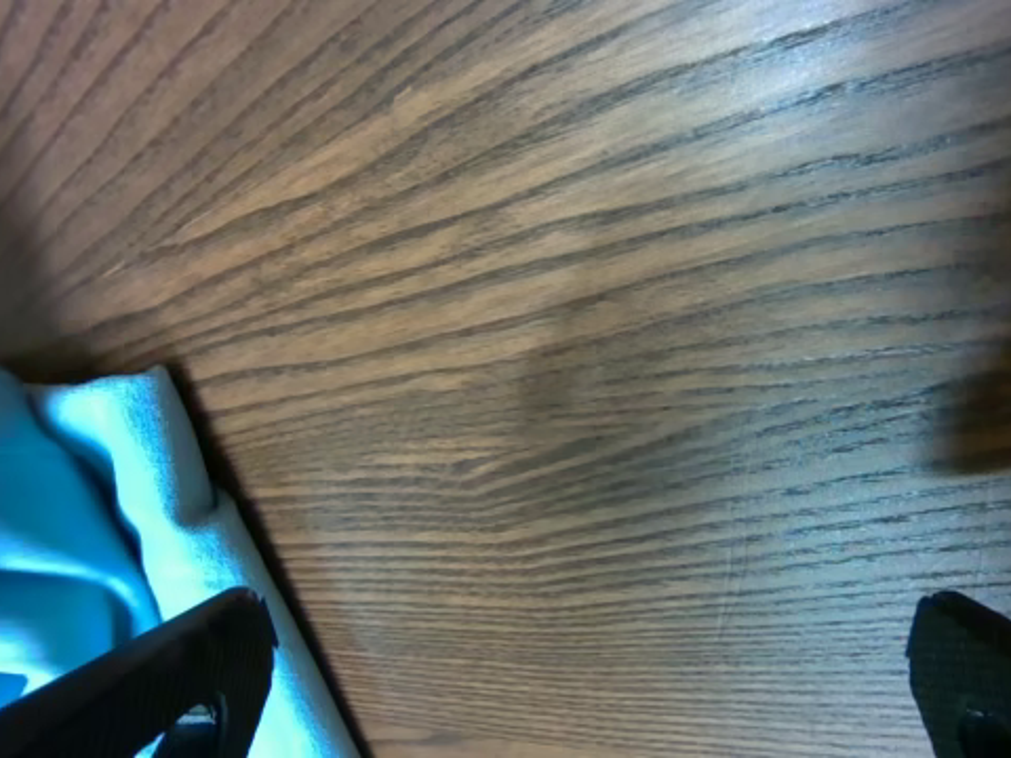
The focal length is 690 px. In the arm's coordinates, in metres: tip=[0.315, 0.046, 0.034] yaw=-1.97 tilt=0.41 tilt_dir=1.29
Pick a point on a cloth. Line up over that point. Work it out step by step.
Cloth: at (64, 474)
Going straight down, the gripper lands at: (682, 460)
Error right in the picture ≈ -0.178 m
Error up in the picture ≈ -0.041 m
Picture right, in the arm's axes = (cos(yaw), sin(yaw)) = (cos(-1.97), sin(-1.97)) = (-0.389, -0.921)
Picture up, in the arm's axes = (-sin(yaw), cos(yaw)) = (0.921, -0.389)
Move = error right × picture right + error up × picture up = -0.178 × (-0.389, -0.921) + (-0.041) × (0.921, -0.389) = (0.031, 0.180) m
Target = tip + move = (0.315, 0.046) + (0.031, 0.180) = (0.346, 0.226) m
Length of the move = √(0.031² + 0.180²) = 0.183 m
Lined up before the move (within 0.02 m)? 0.183 ≥ 0.02, so no
